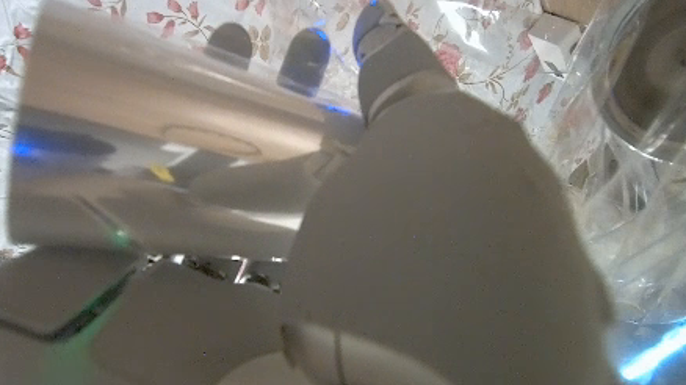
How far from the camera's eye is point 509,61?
2.519ft

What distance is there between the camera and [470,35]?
0.68 metres

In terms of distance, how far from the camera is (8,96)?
0.39 metres

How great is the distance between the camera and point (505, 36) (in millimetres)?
722

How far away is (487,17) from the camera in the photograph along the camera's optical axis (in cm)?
67.4

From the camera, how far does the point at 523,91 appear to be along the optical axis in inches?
33.20

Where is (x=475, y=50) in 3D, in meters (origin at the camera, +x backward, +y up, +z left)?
(-0.704, 0.243, -0.236)

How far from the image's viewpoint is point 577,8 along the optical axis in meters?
0.67

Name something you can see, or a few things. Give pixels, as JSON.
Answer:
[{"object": "shiny tube", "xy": [173, 129]}]

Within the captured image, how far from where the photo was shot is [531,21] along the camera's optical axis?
736 millimetres
